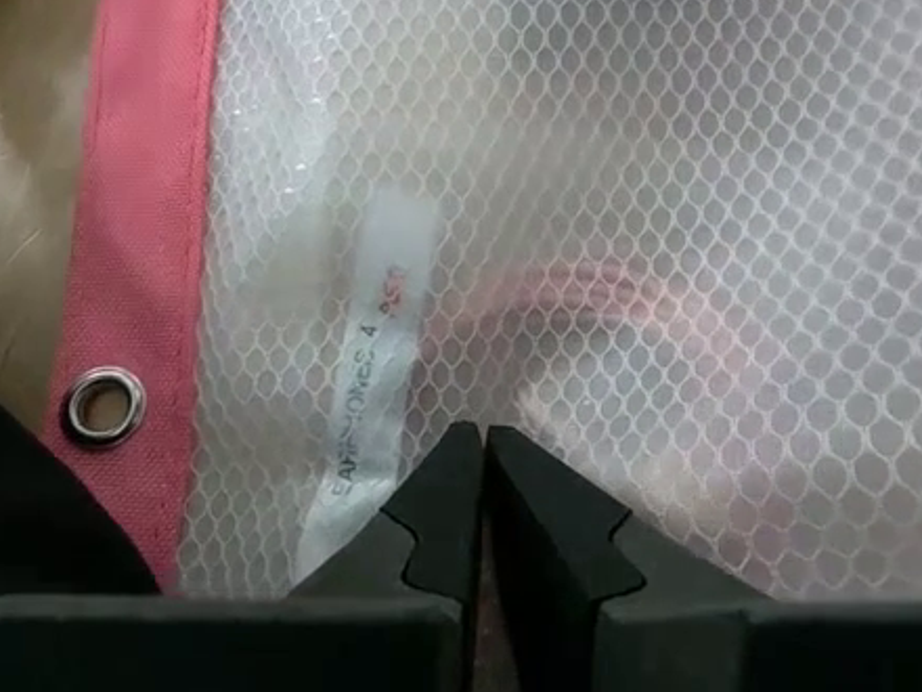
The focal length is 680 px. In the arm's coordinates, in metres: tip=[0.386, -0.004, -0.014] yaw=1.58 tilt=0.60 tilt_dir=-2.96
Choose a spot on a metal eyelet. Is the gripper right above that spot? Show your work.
Metal eyelet: at (105, 399)
Where the gripper would land: (490, 454)
Gap right in the image ≈ -0.065 m
Gap up in the image ≈ 0.010 m
Image right, in the arm's axes = (cos(yaw), sin(yaw)) = (cos(1.58), sin(1.58)) = (-0.009, 1.000)
Image up, in the arm's axes = (-sin(yaw), cos(yaw)) = (-1.000, -0.009)
Move = gap right · image right + gap up · image up = -0.065 · (-0.009, 1.000) + 0.010 · (-1.000, -0.009) = (-0.009, -0.065) m
New position = tip + move = (0.386, -0.004) + (-0.009, -0.065) = (0.377, -0.069) m
Length of the move = √((-0.009)² + (-0.065)²) = 0.066 m
Lined up (within 0.02 m)? 0.066 ≥ 0.02, so no
